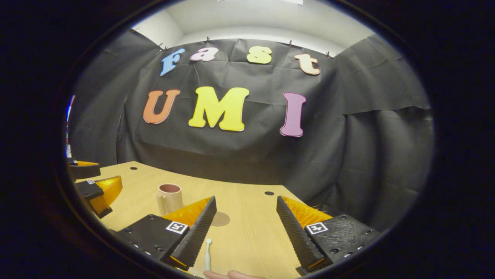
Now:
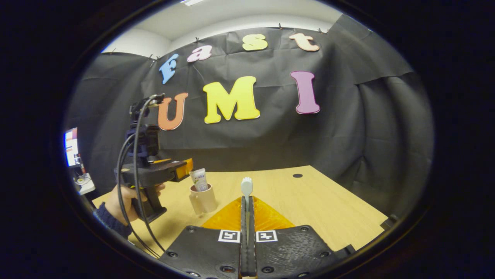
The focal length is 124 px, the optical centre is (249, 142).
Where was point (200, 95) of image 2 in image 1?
[191, 96]
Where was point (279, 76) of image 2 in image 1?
[272, 94]
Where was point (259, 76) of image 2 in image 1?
[253, 90]
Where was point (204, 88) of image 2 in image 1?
[197, 90]
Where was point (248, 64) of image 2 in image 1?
[246, 76]
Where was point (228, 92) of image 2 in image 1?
[219, 99]
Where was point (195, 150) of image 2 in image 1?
[173, 149]
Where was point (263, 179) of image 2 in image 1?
[233, 191]
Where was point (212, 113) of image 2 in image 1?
[198, 117]
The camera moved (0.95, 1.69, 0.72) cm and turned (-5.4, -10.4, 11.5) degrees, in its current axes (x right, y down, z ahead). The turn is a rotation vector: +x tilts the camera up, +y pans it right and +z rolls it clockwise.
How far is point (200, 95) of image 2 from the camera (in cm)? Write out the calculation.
Match in image 1: (191, 96)
Lens distortion: too large to triangulate
Estimated depth ~ 76.7 cm
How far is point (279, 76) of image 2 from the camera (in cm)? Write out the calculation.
Match in image 1: (272, 94)
Lens distortion: too large to triangulate
Estimated depth ~ 66.6 cm
